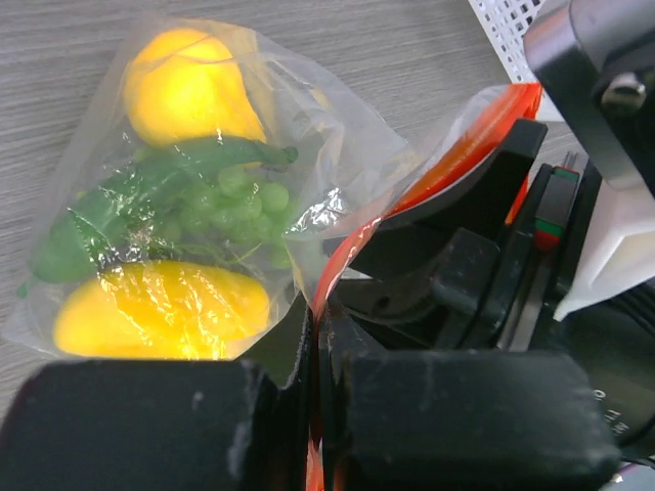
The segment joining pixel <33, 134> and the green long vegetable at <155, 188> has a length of 79mm.
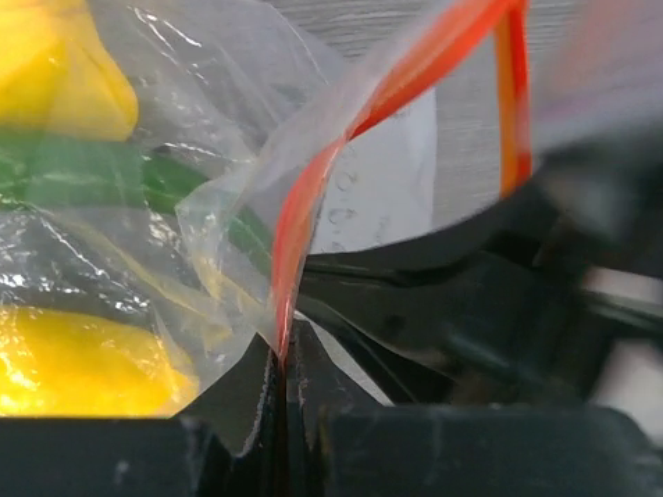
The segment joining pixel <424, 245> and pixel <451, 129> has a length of 179mm.
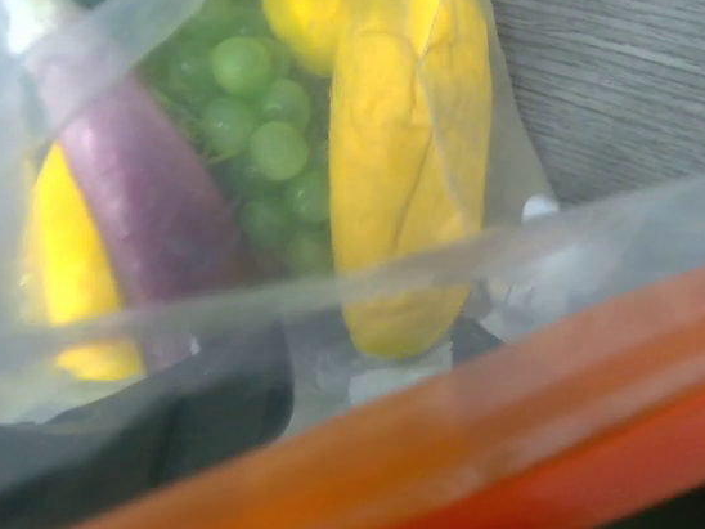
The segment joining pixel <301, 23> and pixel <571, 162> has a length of 98mm.
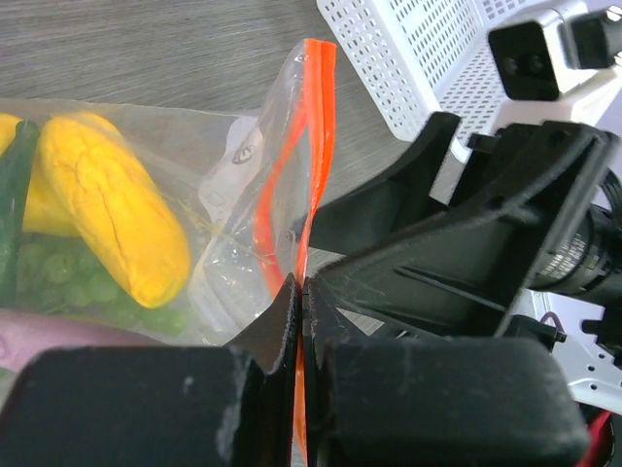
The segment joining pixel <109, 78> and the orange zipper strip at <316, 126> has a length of 224mm.
